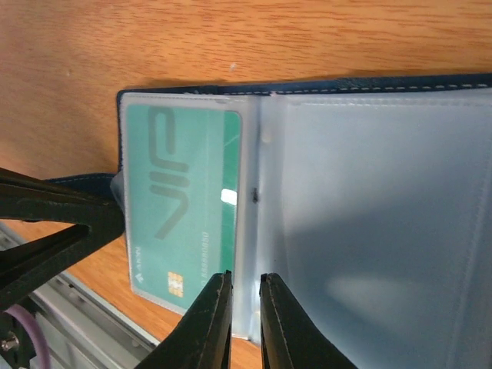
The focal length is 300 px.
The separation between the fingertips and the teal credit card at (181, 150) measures 5.4 centimeters.
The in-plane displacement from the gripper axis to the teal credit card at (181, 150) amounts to 2.4 centimeters left and 3.4 centimeters up.
